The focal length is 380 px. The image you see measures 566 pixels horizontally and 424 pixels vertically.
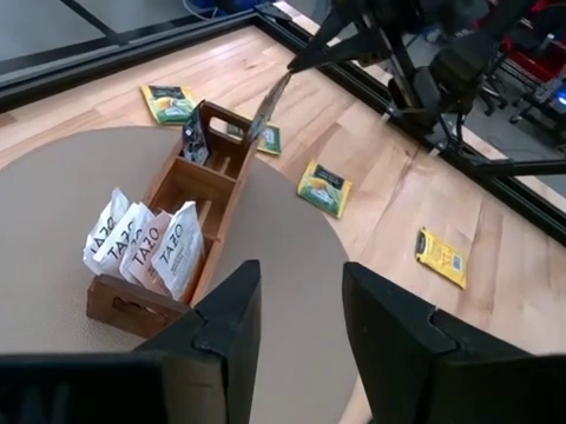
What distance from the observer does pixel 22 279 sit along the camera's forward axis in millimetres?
289

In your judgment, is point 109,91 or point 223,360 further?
point 109,91

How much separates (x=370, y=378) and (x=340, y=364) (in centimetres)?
29.7

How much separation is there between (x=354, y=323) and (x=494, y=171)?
0.689 metres

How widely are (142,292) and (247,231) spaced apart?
0.168m

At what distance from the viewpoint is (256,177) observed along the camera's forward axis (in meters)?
0.470

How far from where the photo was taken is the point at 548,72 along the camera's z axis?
351.8 centimetres

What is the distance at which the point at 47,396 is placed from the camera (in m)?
0.034

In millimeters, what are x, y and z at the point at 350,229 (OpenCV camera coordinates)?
(85, 22, 483)

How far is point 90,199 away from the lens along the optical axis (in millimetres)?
356

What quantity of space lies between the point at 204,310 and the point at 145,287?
208mm

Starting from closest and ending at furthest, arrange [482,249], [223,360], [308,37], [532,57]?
[223,360], [482,249], [308,37], [532,57]

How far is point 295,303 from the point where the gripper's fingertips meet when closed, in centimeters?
28.1

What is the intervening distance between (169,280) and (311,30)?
2.262 ft

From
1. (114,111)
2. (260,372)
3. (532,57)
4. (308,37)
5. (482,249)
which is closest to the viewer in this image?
(260,372)

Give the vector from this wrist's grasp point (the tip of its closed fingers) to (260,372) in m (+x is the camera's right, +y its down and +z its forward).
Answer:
(-0.026, 0.117, 0.213)

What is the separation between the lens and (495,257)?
57.7cm

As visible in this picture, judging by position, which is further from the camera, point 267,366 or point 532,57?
point 532,57

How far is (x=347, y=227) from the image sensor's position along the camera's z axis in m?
0.483

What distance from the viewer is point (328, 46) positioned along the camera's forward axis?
325 millimetres

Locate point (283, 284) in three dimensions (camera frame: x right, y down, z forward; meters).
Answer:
(0.000, 0.074, 0.389)

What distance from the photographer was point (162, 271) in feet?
0.833

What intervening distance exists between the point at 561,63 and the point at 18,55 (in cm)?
410.7

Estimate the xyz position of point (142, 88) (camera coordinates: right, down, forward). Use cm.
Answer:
(-18.0, -15.7, 48.1)

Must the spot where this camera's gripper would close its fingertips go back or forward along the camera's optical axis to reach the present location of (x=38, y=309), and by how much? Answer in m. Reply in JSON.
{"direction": "forward", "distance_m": 0.171}

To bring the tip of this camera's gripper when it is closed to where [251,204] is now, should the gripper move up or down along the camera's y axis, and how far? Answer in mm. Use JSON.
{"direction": "up", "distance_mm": 29}

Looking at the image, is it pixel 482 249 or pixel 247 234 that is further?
pixel 482 249
